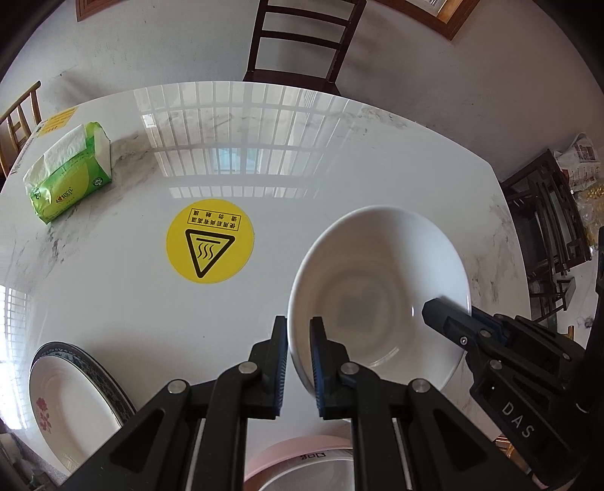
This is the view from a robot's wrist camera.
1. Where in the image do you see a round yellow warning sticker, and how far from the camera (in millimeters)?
(210,240), 237 millimeters
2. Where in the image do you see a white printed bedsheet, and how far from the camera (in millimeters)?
I'd need a view that shows the white printed bedsheet, and this one doesn't.
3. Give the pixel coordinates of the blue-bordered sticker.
No blue-bordered sticker in view, so I can't say.
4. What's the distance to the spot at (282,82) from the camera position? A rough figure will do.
Its depth is about 648 millimeters.
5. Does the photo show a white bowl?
Yep
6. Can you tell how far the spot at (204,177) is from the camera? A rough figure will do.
258 millimeters or so.
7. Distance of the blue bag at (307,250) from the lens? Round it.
I can't find the blue bag in this picture.
